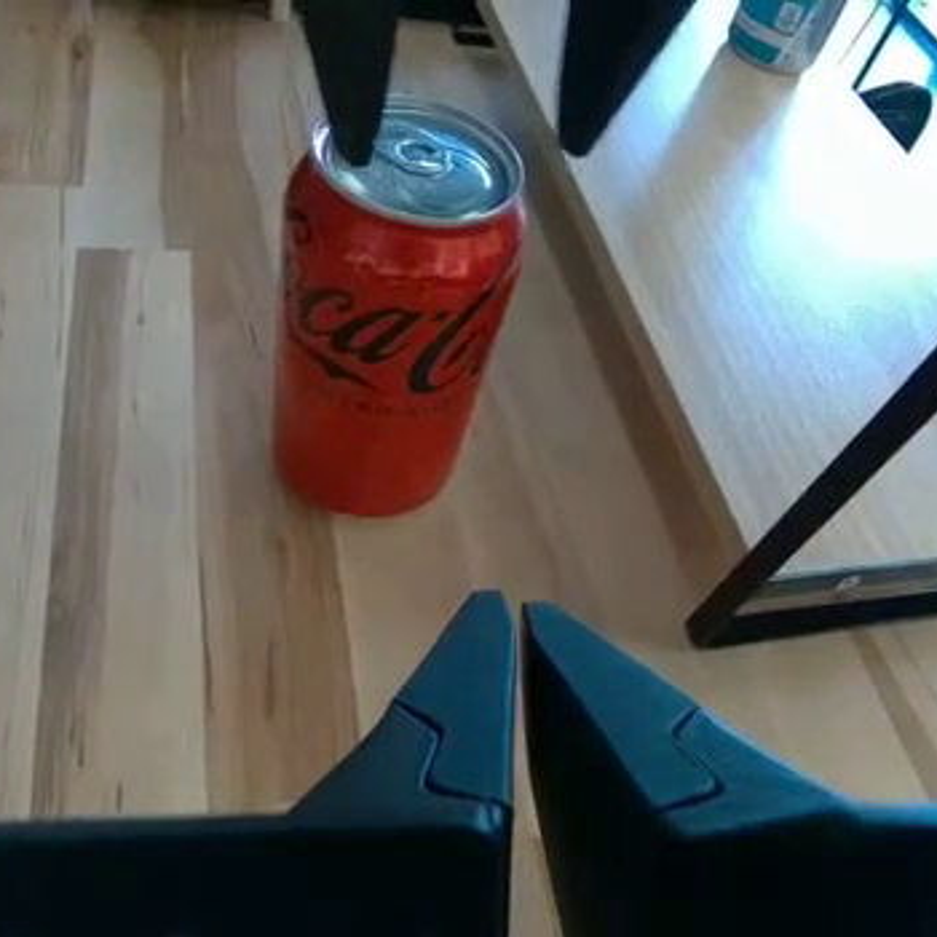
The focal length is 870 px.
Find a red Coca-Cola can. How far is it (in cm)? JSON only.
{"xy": [402, 226], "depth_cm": 21.0}
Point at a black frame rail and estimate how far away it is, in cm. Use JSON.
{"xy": [753, 611], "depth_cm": 28.6}
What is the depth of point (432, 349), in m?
0.237
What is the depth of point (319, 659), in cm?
26.4
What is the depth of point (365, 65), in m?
0.174
